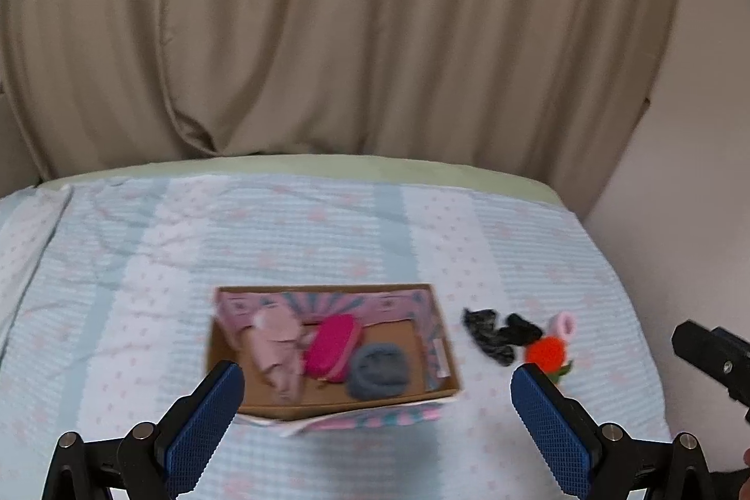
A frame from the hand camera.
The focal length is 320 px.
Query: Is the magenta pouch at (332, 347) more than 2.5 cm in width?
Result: yes
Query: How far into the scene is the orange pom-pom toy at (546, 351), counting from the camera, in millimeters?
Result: ~429 mm
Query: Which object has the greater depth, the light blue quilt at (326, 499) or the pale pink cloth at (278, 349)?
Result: the pale pink cloth
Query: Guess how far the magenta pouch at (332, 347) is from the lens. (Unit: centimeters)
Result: ~39.9 cm
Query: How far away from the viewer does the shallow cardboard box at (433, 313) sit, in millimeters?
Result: ~422 mm
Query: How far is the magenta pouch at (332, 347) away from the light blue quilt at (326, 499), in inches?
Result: ~7.6 in
